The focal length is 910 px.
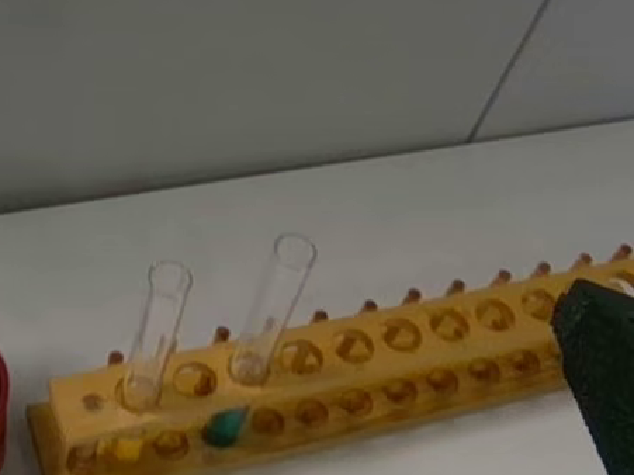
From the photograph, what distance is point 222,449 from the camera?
19.94 inches

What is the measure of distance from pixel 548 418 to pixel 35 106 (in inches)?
14.66

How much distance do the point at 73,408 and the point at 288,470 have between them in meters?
0.156

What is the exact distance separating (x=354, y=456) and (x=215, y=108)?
0.793 feet

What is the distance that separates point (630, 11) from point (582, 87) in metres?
0.069

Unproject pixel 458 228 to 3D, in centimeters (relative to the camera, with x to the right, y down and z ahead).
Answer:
(9.7, -0.5, 68.6)

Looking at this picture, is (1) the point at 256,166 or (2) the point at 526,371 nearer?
(2) the point at 526,371

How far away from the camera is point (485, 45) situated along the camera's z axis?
673 millimetres

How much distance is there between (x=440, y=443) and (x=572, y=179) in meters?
0.275

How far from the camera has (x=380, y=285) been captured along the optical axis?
24.86 inches

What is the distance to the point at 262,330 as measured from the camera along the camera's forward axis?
0.423 metres

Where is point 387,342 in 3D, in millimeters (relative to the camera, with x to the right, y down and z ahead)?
(36, 57, 507)

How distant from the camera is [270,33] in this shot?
1.896 feet

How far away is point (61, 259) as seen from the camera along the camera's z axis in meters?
0.576

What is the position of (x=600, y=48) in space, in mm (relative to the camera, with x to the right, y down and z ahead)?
(199, -134, 731)

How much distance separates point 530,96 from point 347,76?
0.172 meters

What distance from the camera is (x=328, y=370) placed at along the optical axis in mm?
471

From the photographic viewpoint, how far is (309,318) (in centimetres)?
59.8

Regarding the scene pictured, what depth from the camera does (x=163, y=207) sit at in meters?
0.628

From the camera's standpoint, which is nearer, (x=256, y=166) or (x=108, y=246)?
(x=108, y=246)
